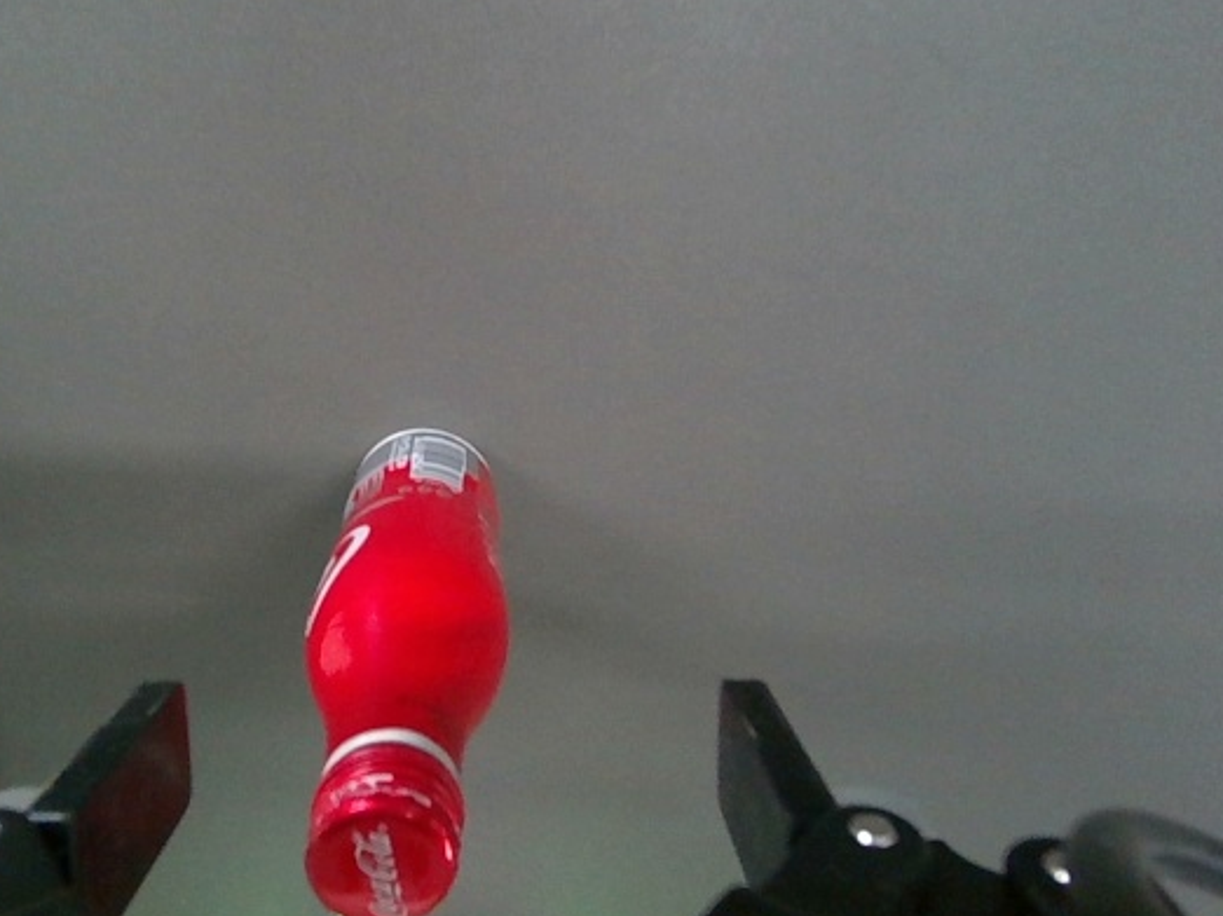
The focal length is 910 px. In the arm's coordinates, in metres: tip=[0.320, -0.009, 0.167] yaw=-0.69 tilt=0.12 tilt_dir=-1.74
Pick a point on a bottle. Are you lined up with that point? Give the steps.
Bottle: at (406, 687)
Spot straight below the gripper: (445, 557)
Gap right in the image ≈ -0.008 m
Gap up in the image ≈ -0.016 m
Image right, in the arm's axes = (cos(yaw), sin(yaw)) = (cos(-0.69), sin(-0.69)) = (0.771, -0.637)
Image up, in the arm's axes = (-sin(yaw), cos(yaw)) = (0.637, 0.771)
Move = gap right · image right + gap up · image up = -0.008 · (0.771, -0.637) + (-0.016) · (0.637, 0.771) = (-0.016, -0.007) m
Target = tip + move = (0.320, -0.009) + (-0.016, -0.007) = (0.304, -0.016) m
Distance to move = √((-0.016)² + (-0.007)²) = 0.017 m
Lined up (within 0.02 m)? 0.017 < 0.02, so yes
